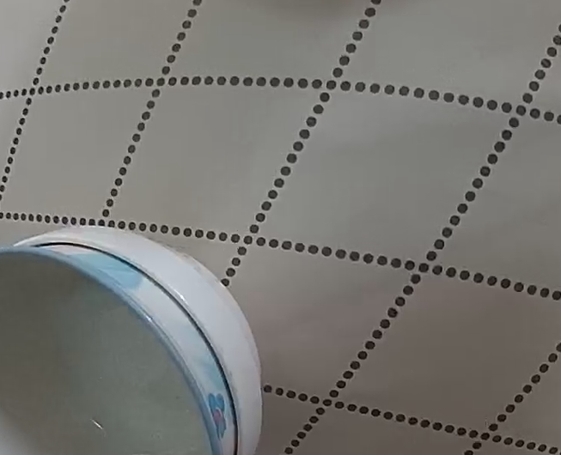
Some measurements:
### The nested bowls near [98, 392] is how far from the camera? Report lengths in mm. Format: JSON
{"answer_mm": 153}

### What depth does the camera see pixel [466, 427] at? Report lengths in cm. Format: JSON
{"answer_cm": 17.6}

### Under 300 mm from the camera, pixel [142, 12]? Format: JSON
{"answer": true}

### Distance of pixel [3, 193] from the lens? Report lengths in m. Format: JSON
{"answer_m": 0.217}

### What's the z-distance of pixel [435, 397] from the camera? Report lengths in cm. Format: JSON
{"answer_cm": 17.8}

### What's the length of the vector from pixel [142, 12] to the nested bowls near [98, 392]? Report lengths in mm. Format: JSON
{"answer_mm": 139}

